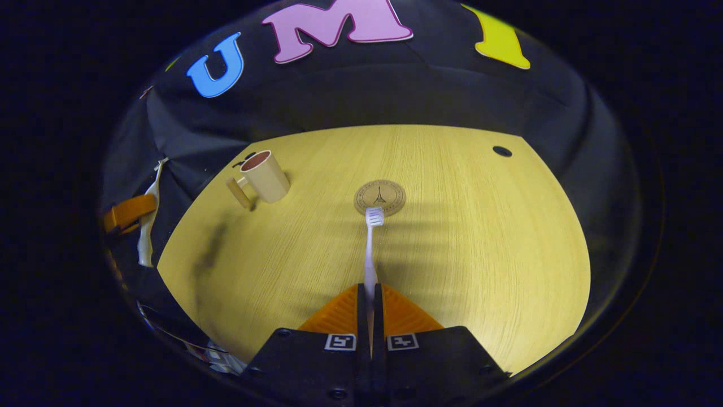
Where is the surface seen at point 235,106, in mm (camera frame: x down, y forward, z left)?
(-423, 438, 462)

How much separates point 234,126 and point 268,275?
0.695 metres

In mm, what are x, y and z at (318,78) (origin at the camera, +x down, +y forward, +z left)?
(-399, 360, 117)

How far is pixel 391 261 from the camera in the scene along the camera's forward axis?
0.236 metres

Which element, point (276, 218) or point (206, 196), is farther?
point (206, 196)

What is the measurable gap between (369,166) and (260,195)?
24.8 centimetres

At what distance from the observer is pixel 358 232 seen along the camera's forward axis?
0.278 m

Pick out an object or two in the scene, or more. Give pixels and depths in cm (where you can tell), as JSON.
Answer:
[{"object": "toothbrush", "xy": [370, 248]}, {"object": "cup", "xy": [264, 177], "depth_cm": 31.4}, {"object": "coaster", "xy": [379, 197], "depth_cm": 32.0}, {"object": "desktop", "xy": [480, 237], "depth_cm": 22.9}]

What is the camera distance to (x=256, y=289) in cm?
23.1

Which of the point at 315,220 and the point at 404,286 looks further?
the point at 315,220

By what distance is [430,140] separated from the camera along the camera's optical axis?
16.84 inches

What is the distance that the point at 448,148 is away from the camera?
15.52 inches

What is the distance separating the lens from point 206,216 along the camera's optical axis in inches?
14.98

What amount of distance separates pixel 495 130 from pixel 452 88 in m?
0.208

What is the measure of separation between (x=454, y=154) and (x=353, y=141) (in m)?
0.271

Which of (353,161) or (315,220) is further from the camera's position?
(353,161)

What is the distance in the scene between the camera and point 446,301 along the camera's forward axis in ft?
0.592

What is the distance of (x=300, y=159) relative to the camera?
1.503 ft
